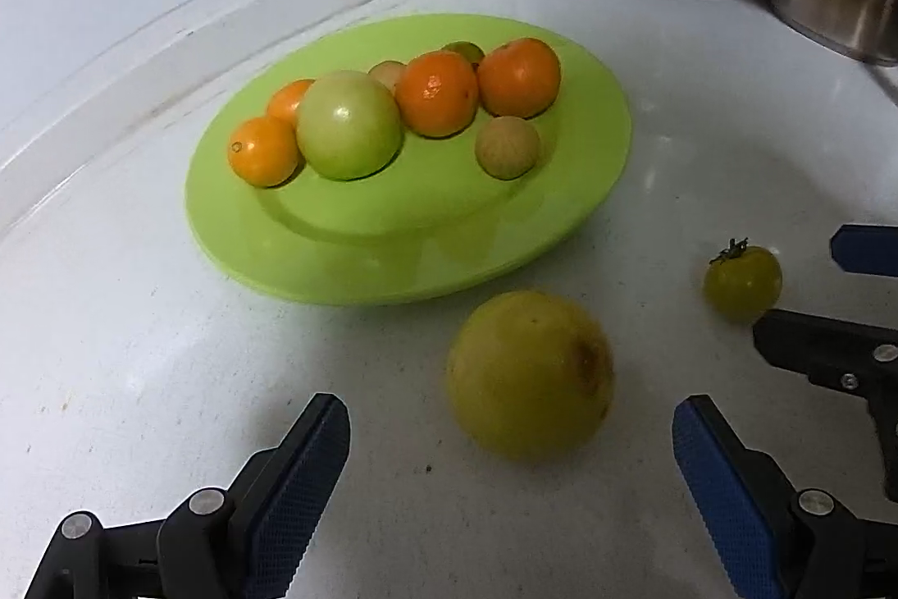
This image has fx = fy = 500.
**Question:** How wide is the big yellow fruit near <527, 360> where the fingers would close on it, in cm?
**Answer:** 4.4 centimeters.

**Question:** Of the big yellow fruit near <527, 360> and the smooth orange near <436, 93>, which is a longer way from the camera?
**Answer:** The smooth orange.

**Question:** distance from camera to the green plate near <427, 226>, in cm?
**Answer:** 20.0 centimeters.

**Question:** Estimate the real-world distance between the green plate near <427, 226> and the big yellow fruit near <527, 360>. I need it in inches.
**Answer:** 3.8 inches.

